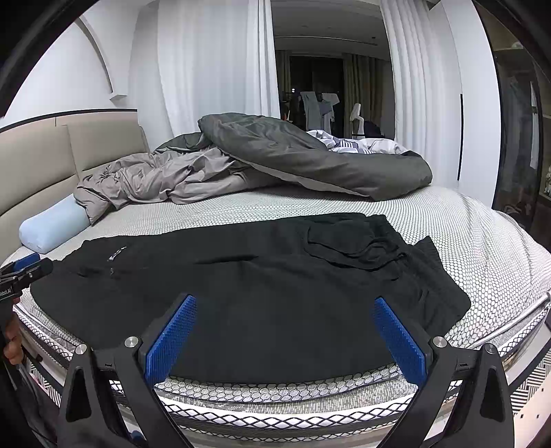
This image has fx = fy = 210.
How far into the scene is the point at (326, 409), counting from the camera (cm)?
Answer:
Somewhere near 17.3 cm.
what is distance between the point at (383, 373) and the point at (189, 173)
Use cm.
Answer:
About 92.6 cm.
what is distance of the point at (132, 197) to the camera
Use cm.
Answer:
Approximately 82.2 cm.
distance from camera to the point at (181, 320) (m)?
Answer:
Looks like 0.088 m.
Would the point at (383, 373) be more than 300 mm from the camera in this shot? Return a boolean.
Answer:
false
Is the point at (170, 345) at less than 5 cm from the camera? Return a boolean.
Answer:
false
